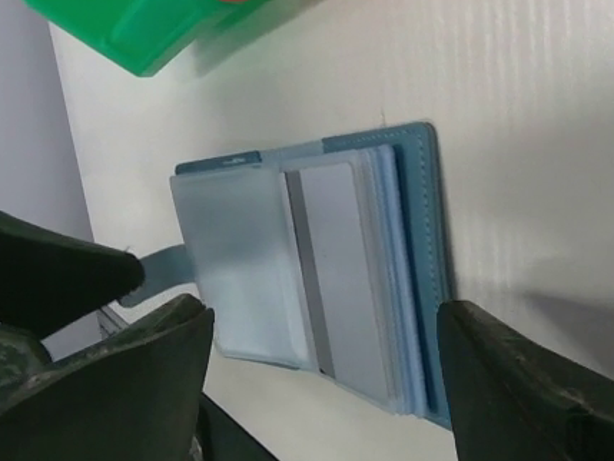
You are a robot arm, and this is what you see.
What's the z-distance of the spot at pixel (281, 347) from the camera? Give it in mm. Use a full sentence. The z-distance from the camera to the spot at pixel (281, 347) is 268mm.
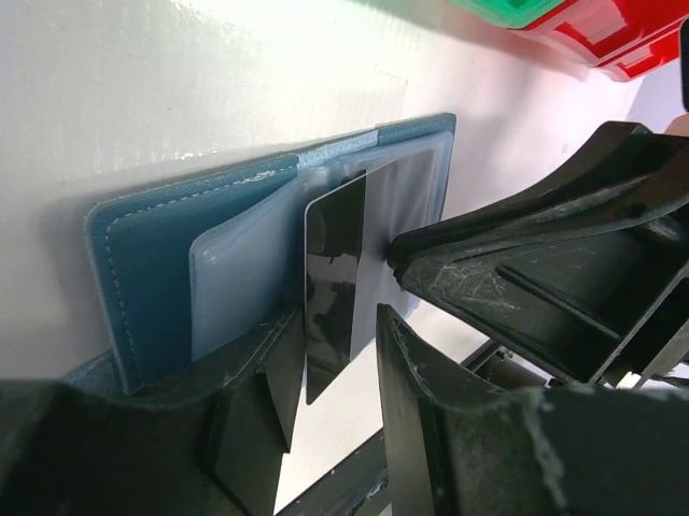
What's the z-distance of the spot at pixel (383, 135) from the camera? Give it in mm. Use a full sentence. The z-distance from the camera to the spot at pixel (383, 135) is 153mm.
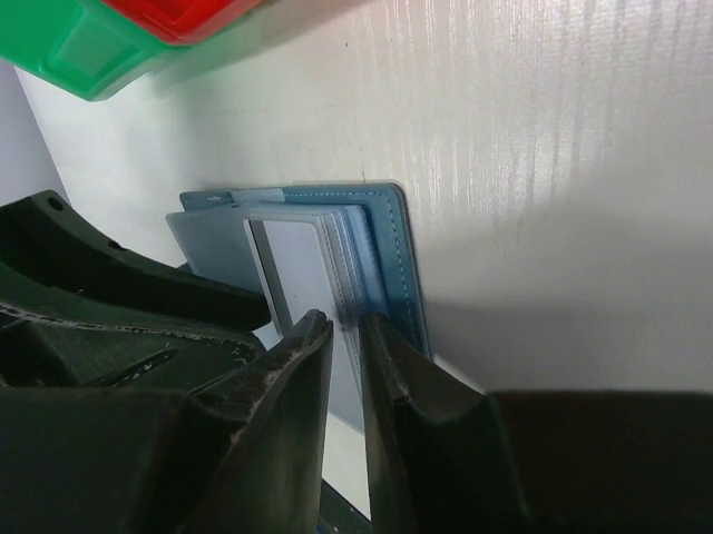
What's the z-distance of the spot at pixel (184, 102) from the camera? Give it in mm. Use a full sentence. The z-distance from the camera to the spot at pixel (184, 102) is 211mm.
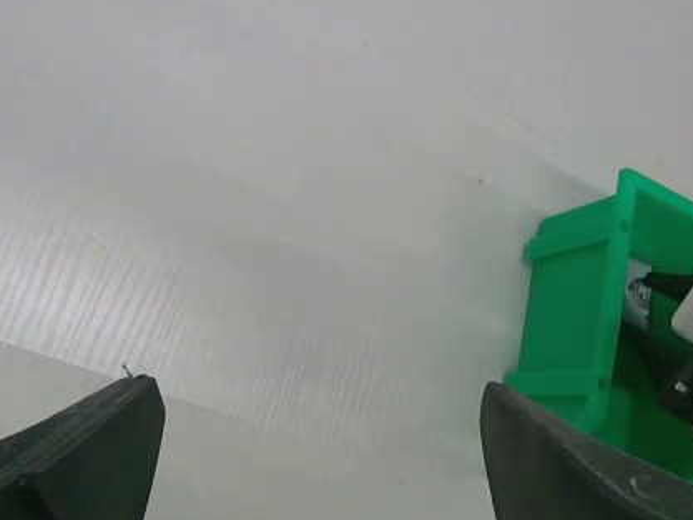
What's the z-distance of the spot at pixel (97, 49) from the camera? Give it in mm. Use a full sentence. The z-distance from the camera to the spot at pixel (97, 49) is 337mm.
